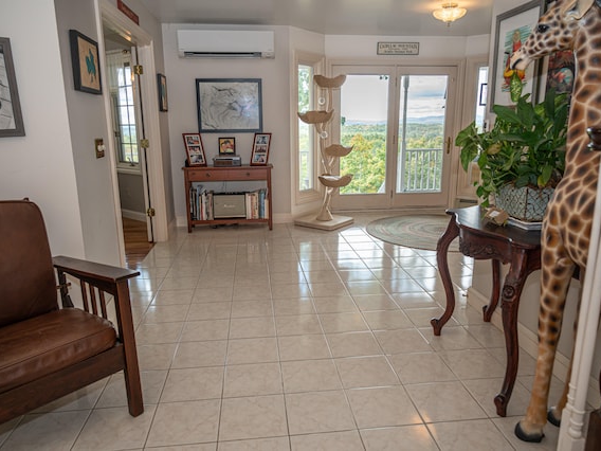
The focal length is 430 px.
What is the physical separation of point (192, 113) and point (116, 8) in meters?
1.91

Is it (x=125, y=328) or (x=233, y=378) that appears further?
(x=233, y=378)

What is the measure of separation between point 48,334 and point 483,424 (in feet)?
5.90

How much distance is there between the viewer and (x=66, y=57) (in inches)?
88.7

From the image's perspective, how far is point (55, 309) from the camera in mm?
2014

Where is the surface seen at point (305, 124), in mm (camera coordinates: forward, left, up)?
(5500, -61, 1293)

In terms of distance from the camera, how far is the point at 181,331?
8.59ft

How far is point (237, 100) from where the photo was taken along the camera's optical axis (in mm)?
5051

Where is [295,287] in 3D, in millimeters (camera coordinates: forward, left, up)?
(3303, 37, -475)

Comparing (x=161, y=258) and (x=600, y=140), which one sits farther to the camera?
(x=161, y=258)

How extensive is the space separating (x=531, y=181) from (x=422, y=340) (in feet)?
3.62

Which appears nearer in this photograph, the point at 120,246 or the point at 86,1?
the point at 86,1

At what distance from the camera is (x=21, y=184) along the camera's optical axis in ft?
7.22

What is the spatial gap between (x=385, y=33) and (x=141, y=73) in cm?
302

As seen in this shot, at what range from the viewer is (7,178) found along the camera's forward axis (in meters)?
2.17

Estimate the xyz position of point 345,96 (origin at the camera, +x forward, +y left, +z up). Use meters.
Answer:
(5.70, -0.60, 1.71)

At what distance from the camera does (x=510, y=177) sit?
6.35 feet

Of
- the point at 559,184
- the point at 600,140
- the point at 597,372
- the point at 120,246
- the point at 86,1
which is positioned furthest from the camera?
the point at 120,246

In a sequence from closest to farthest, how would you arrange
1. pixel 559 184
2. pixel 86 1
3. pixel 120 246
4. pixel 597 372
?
pixel 559 184, pixel 597 372, pixel 86 1, pixel 120 246

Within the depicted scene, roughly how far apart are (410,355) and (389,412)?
1.69 ft

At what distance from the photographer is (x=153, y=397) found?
6.55 ft

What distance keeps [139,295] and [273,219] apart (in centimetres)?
249

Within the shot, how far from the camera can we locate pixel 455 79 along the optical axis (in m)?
5.73
